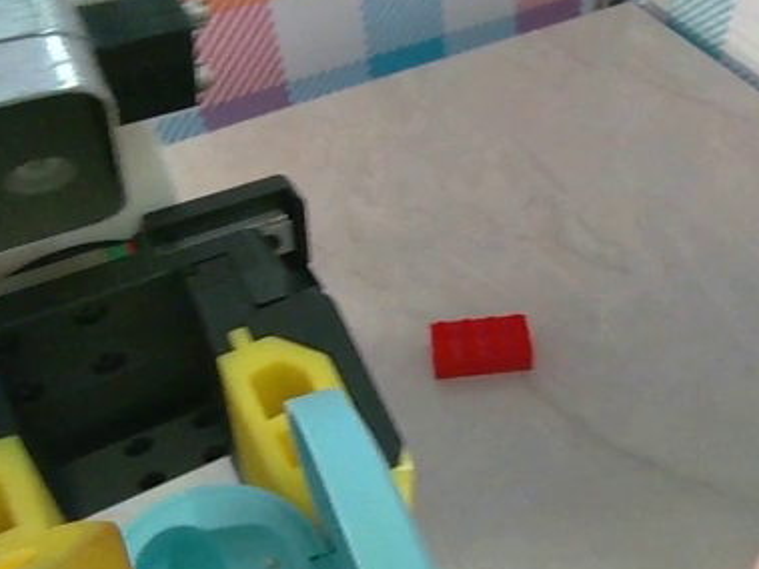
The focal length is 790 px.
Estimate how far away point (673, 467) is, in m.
0.456
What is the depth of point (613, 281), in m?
0.559
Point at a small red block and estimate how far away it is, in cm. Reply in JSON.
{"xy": [469, 347], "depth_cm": 49.6}
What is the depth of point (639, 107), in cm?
70.4
